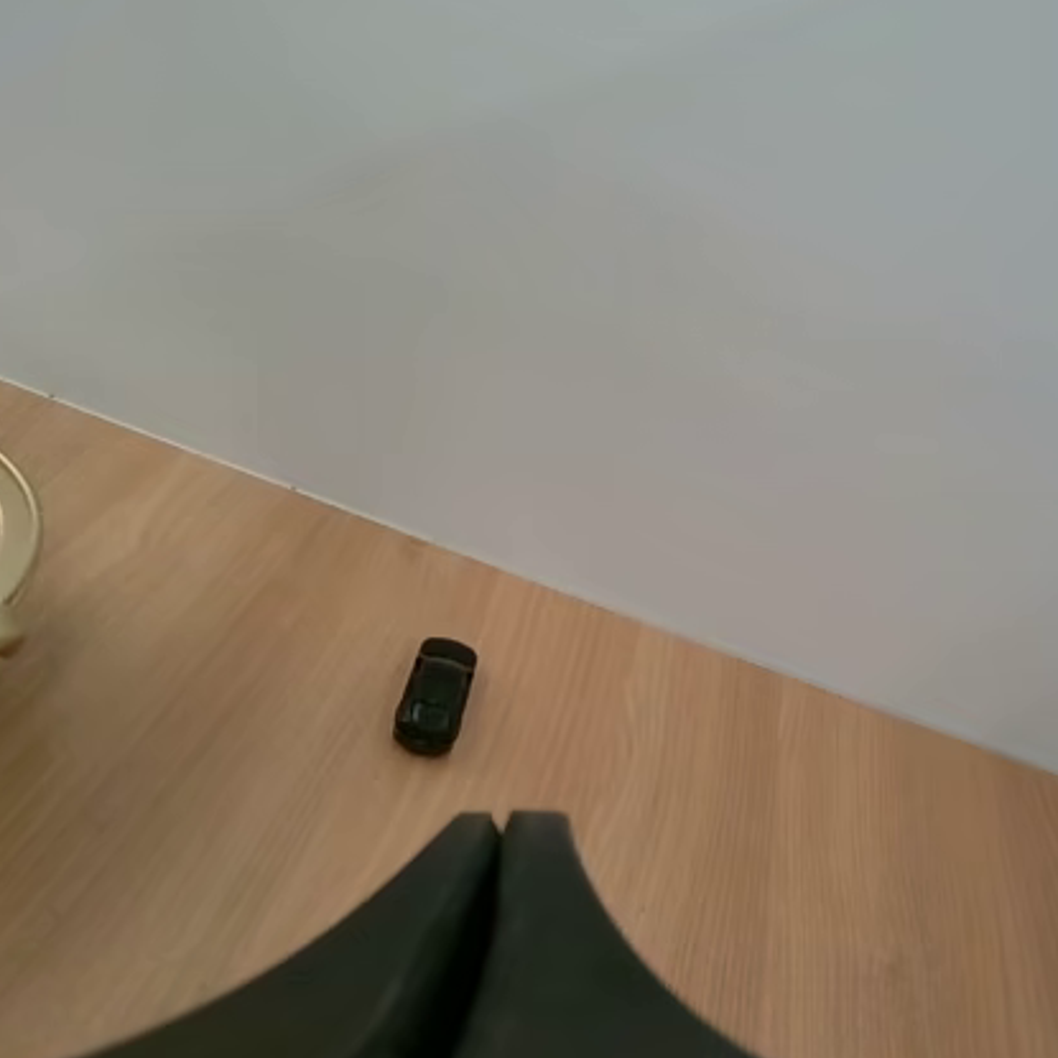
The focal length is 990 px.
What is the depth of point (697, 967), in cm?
38.6
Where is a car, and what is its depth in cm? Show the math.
Location: (439, 694)
Endpoints: (405, 688), (466, 706)
Size in the image = sqrt((466 - 405)^2 + (706 - 688)^2) = 64 px
Actual size ≈ 2.7 cm
Depth = focal length * actual size / size in the image = 990 * 2.7 / 64 = 41.8 cm
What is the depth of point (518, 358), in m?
0.469
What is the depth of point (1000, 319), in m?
0.422
